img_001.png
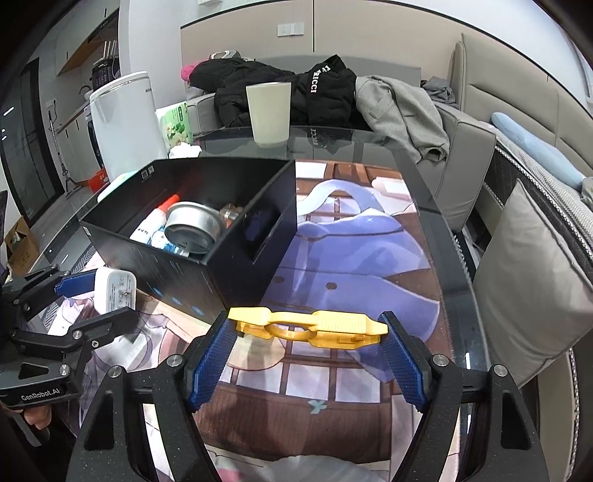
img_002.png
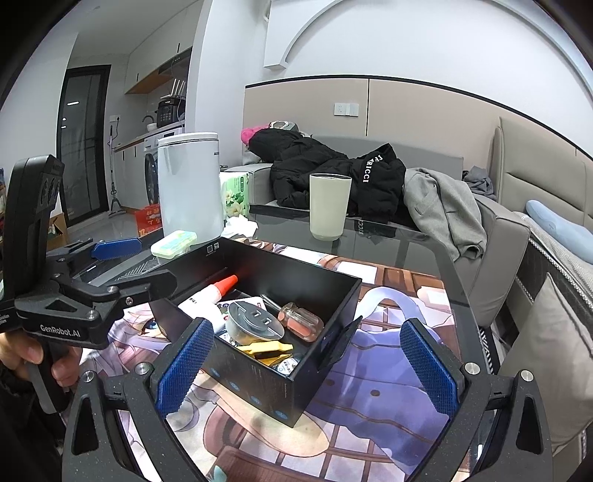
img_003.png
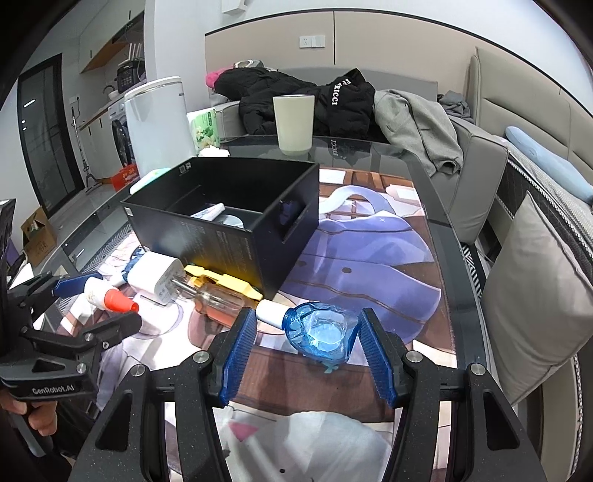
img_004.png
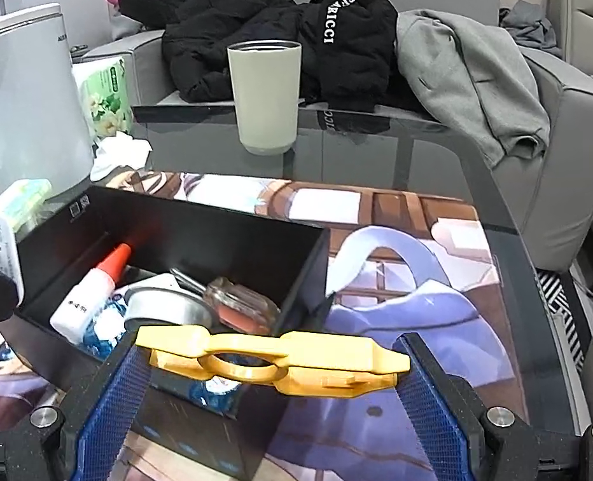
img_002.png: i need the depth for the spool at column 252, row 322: Depth: 19.4 centimetres.
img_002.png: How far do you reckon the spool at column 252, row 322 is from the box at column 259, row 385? Approximately 7.8 centimetres.
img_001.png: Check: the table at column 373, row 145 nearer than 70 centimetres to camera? yep
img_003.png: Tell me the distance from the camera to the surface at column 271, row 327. The camera is 15.9 centimetres from the surface at column 271, row 327.
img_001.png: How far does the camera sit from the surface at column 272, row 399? The depth is 11.4 centimetres.
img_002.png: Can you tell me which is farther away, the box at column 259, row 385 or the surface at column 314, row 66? The surface at column 314, row 66, by depth.
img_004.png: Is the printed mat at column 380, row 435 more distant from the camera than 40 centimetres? nope
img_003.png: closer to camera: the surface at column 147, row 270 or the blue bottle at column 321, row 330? It's the blue bottle at column 321, row 330.
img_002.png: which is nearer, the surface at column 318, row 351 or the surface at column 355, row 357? The nearer one is the surface at column 318, row 351.
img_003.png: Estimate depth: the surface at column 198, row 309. The depth is 15.3 centimetres.
